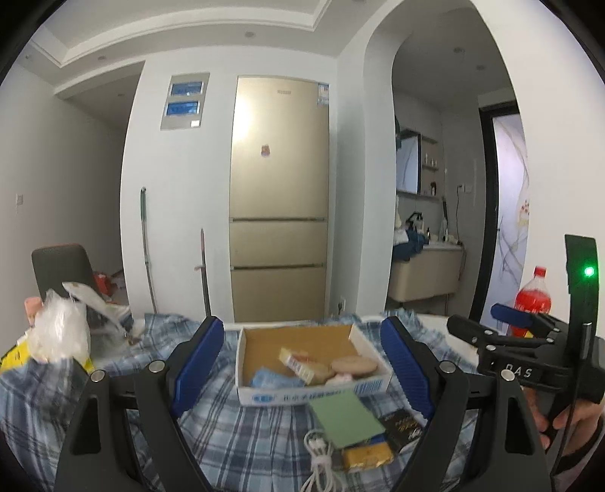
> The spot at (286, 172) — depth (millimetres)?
Maybe 1133 millimetres.
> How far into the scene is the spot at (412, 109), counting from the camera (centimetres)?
Roughly 176.1 centimetres from the viewpoint.
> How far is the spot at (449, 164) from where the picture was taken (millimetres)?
Depth: 1889 millimetres.
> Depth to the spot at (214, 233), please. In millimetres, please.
The depth is 1579 millimetres.
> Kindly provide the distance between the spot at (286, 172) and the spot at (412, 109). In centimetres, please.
They're about 165.5 centimetres apart.
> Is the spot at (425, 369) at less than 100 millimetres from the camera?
Yes.
